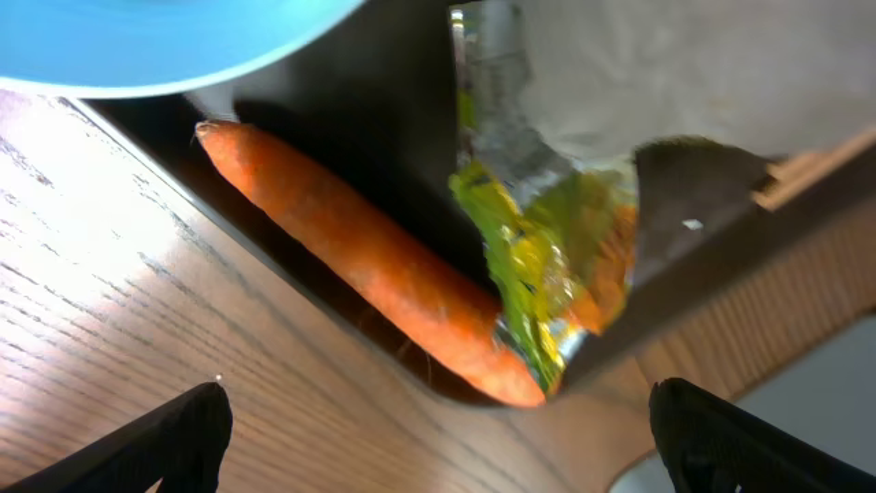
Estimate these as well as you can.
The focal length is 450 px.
(1) how far is the hand from the light-blue bowl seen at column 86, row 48 at the finger tips
A rough figure will do.
Solution: 100mm.
(2) how far is the hand from the orange carrot seen at column 420, row 293 at the finger tips
A rough figure will do.
Solution: 36mm.
